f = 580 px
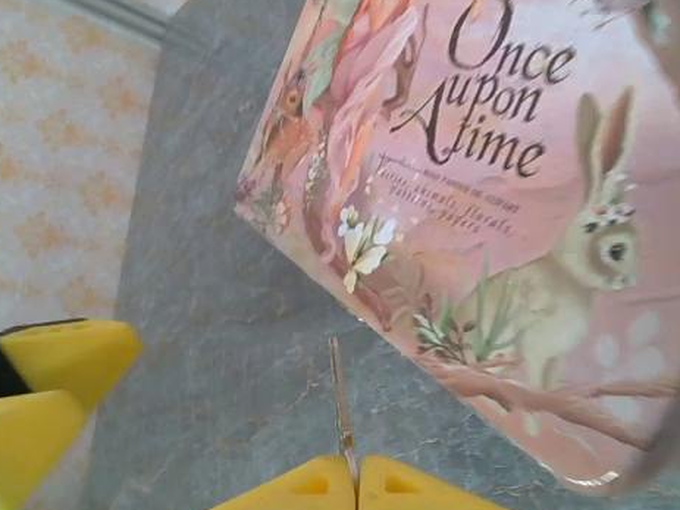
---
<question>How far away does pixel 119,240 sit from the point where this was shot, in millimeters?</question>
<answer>807 mm</answer>
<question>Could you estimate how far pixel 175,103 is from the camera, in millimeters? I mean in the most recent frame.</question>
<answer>706 mm</answer>
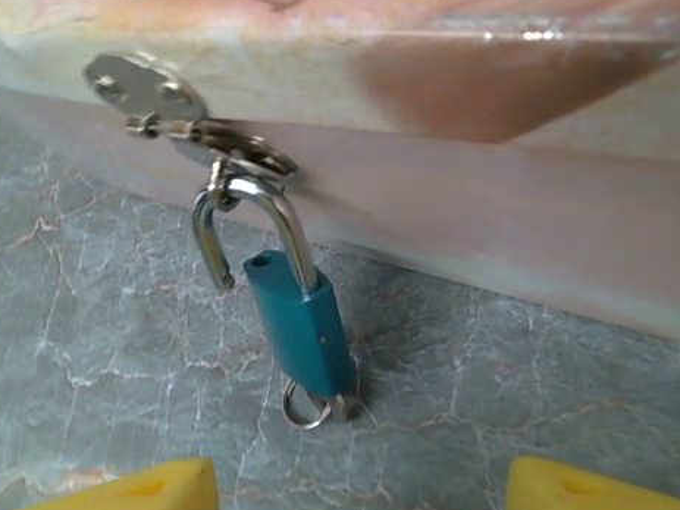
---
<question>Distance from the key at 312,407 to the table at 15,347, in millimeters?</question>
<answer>125 mm</answer>
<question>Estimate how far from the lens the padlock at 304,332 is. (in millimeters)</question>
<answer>109 mm</answer>
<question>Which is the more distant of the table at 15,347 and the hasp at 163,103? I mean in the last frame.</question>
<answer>the table</answer>
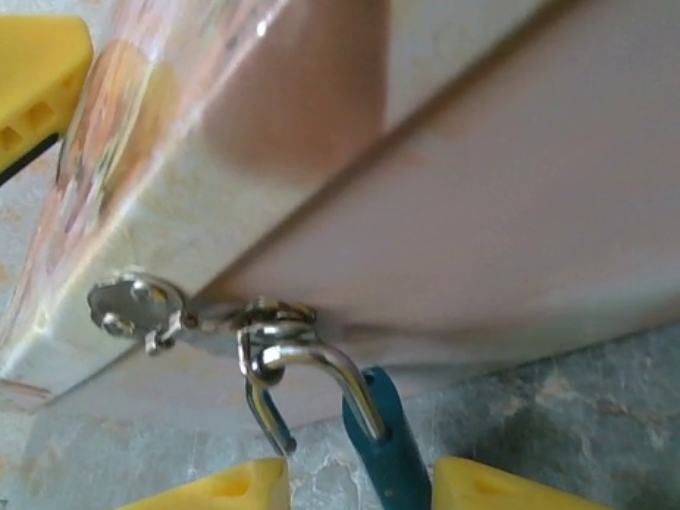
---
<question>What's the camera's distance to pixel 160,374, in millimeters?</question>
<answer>127 mm</answer>
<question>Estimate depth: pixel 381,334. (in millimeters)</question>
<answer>102 mm</answer>
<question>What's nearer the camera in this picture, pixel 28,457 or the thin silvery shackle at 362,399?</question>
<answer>the thin silvery shackle at 362,399</answer>
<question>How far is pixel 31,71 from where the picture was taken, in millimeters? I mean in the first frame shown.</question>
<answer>760 mm</answer>
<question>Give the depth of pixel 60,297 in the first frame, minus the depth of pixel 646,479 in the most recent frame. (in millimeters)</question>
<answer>662 mm</answer>
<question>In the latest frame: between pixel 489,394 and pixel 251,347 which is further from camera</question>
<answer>pixel 489,394</answer>
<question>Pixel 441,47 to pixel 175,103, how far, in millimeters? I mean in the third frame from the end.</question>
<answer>562 mm</answer>
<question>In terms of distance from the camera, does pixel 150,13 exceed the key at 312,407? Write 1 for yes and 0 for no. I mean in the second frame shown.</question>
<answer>0</answer>
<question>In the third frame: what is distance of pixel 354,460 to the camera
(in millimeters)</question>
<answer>155 mm</answer>
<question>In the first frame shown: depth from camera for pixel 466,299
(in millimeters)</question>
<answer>175 mm</answer>
